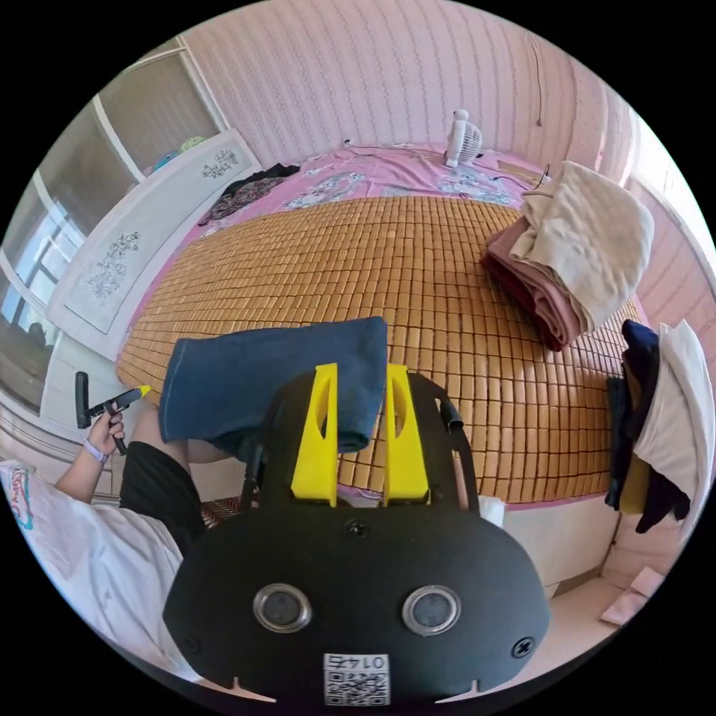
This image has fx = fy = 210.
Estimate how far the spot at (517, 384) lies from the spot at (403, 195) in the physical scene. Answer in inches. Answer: 28.3 inches
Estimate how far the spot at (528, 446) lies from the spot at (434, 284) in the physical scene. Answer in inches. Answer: 14.0 inches
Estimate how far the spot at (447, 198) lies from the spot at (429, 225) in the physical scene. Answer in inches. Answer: 8.4 inches
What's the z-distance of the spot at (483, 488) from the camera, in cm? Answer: 24.9 centimeters
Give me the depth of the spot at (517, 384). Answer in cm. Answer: 29.6 centimeters
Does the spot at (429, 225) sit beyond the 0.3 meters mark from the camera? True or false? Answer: true
